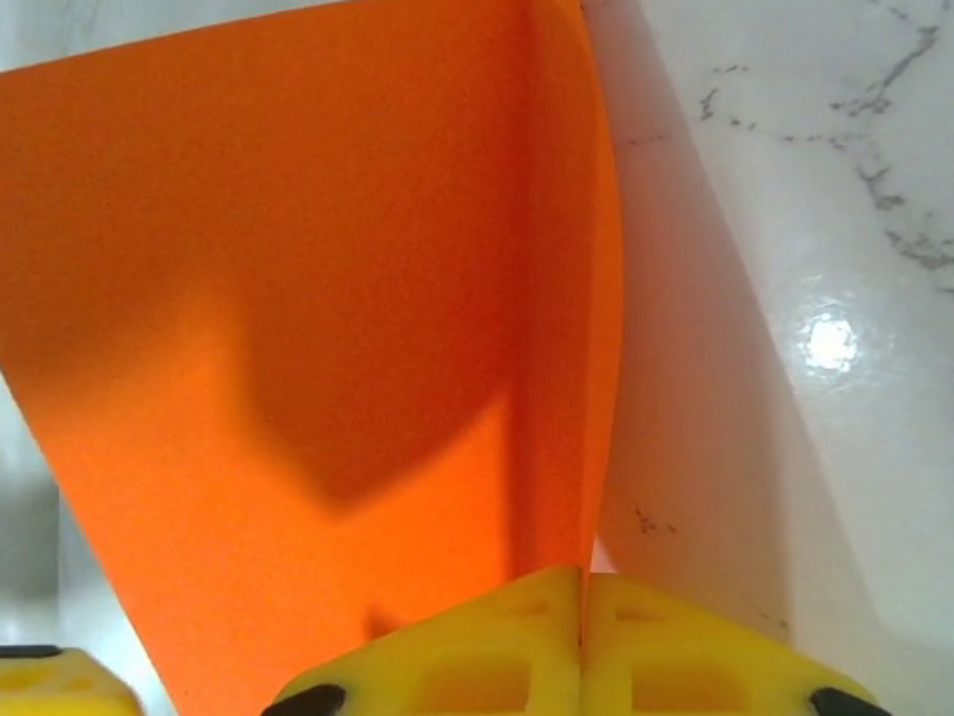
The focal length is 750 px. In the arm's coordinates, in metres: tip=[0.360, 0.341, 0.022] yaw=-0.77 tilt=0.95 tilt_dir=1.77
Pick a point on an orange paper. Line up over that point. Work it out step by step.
Orange paper: at (296, 256)
Going straight down, the gripper lands at: (626, 598)
Gap right in the image ≈ -0.027 m
Gap up in the image ≈ 0.045 m
Image right, in the arm's axes = (cos(yaw), sin(yaw)) = (cos(-0.77), sin(-0.77)) = (0.718, -0.696)
Image up, in the arm's axes = (-sin(yaw), cos(yaw)) = (0.696, 0.718)
Move = gap right × image right + gap up × image up = -0.027 × (0.718, -0.696) + 0.045 × (0.696, 0.718) = (0.012, 0.051) m
New position = tip + move = (0.360, 0.341) + (0.012, 0.051) = (0.372, 0.392) m
Distance to move = √(0.012² + 0.051²) = 0.052 m
Lined up to begin with (within 0.02 m)? 0.052 ≥ 0.02, so no
